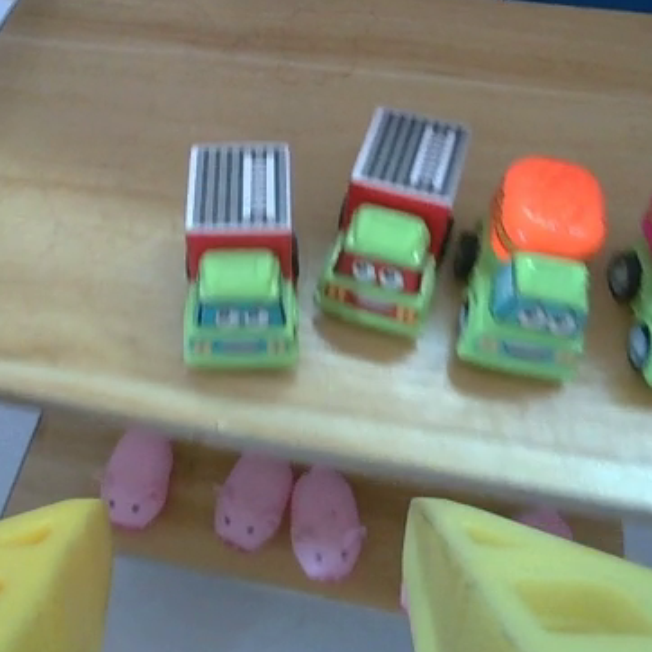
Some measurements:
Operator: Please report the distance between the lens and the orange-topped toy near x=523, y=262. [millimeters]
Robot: That's 170 mm.
